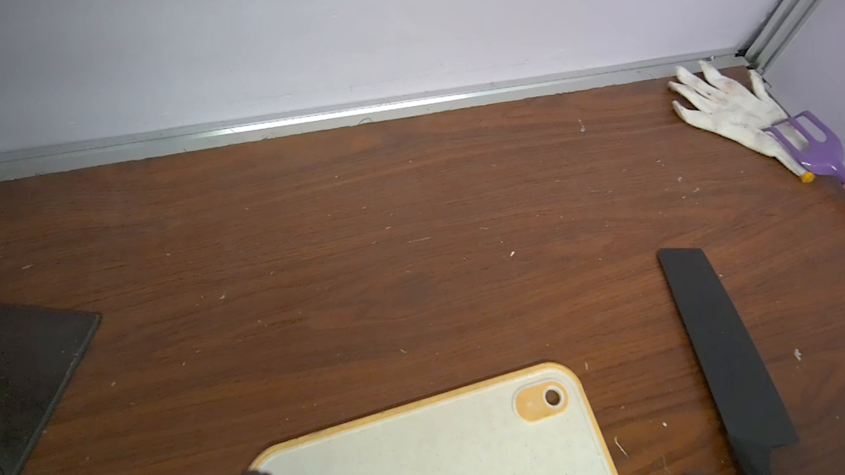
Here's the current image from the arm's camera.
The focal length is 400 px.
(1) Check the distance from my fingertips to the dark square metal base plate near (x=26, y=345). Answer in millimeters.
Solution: 401 millimeters
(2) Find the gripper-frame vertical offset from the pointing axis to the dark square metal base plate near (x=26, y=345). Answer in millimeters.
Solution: 116 millimeters down
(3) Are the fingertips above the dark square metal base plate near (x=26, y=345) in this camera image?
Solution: no
